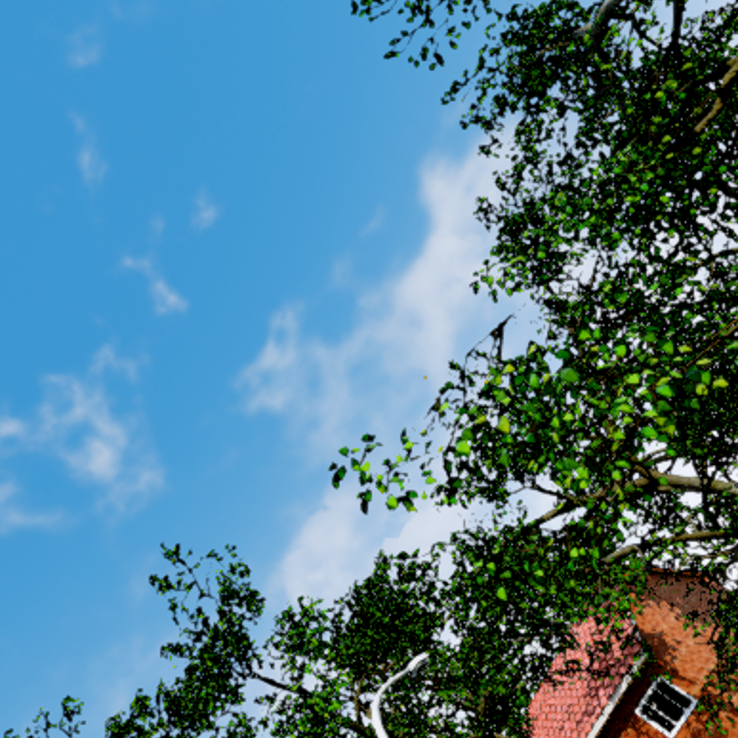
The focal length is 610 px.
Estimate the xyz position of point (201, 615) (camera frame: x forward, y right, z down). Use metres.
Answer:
(13.36, -4.03, 5.85)

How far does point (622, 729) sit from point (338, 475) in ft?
85.5

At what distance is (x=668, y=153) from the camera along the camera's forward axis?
9900 millimetres

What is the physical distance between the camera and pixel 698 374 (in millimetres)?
4656

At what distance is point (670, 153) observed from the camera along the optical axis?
32.5 feet

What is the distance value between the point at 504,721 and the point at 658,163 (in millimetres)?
17714

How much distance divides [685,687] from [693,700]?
49 centimetres

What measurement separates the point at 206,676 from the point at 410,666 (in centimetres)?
500

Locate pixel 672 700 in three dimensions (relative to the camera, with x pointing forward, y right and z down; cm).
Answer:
(2369, 1102, 1261)

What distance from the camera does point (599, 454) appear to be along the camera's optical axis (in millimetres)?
6626

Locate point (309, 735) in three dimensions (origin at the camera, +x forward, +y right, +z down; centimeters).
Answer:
(1012, -110, 653)

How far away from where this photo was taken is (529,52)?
15095mm

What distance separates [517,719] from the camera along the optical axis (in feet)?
66.4

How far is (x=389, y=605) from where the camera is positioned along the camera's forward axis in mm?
18757

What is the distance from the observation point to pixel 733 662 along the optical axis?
17.0m

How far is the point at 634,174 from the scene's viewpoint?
959 centimetres
